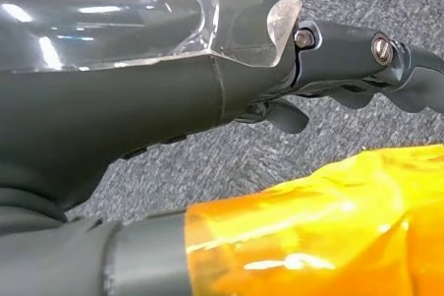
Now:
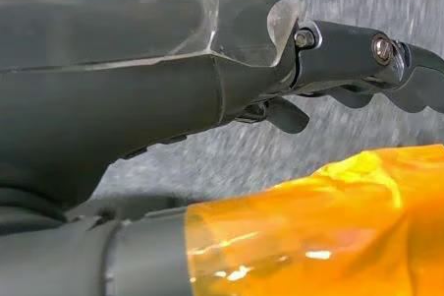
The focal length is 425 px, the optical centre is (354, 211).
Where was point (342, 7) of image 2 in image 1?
[281, 154]
